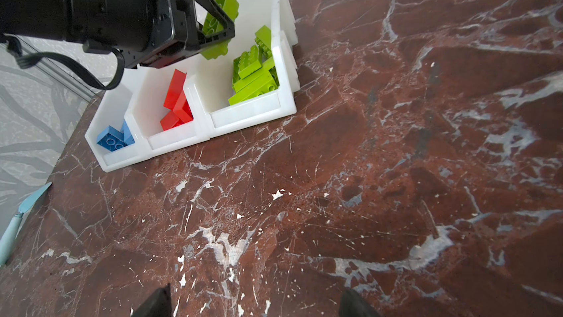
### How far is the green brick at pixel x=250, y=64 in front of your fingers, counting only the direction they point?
0.264 m forward.

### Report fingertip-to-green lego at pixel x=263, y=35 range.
It's 0.332 m.

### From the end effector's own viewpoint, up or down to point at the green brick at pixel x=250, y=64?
The gripper should go up.

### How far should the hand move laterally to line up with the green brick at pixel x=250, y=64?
Roughly 0.002 m right.

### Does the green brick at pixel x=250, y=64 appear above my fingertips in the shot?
Yes.

